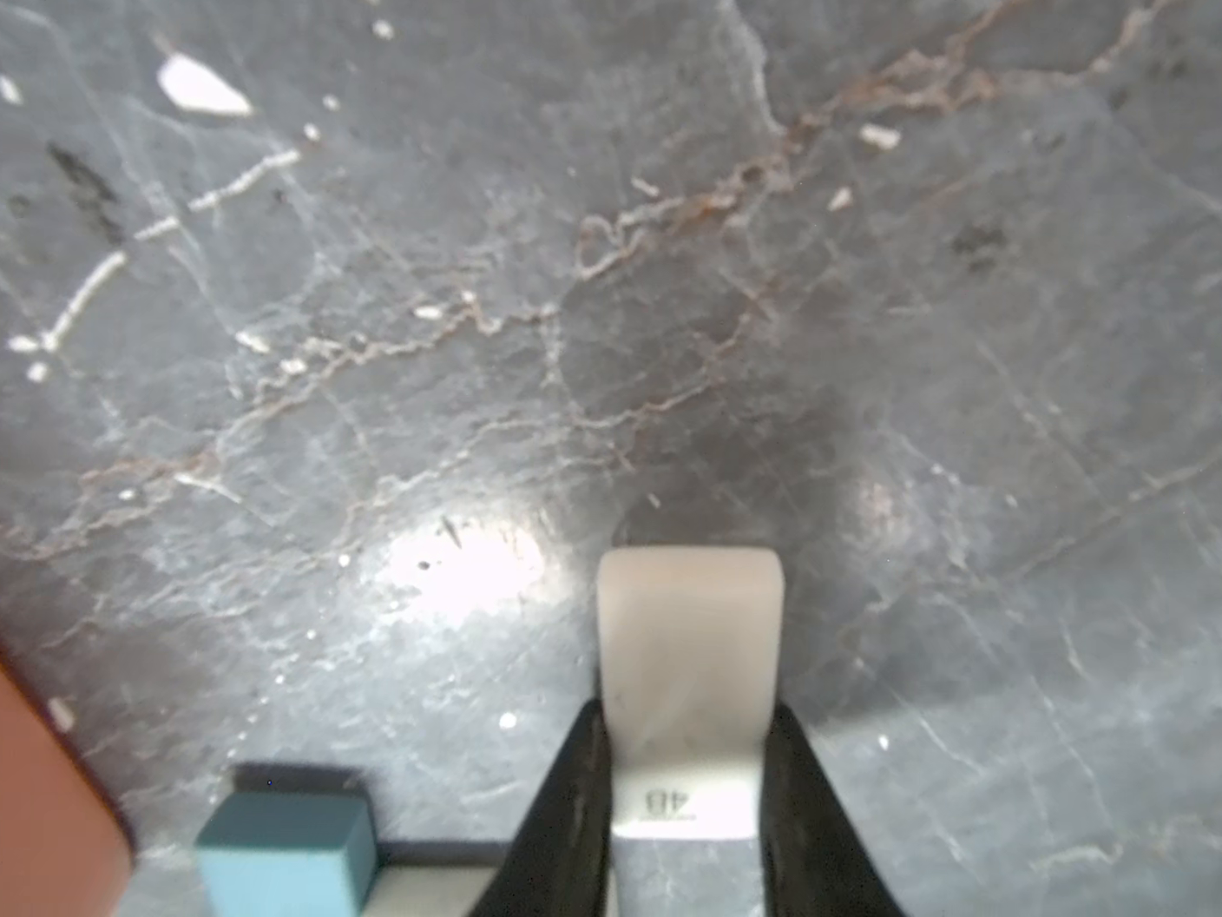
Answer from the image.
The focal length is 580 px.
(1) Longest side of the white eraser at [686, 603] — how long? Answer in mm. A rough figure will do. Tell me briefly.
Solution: Probably 46 mm.
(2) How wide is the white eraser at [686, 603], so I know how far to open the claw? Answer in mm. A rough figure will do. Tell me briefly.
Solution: About 26 mm, judging by the image.
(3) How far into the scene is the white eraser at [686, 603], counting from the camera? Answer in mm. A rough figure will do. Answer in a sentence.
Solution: Its depth is about 86 mm.
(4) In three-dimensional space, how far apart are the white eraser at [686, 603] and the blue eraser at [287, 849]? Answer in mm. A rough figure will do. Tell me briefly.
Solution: About 79 mm, straight-line.
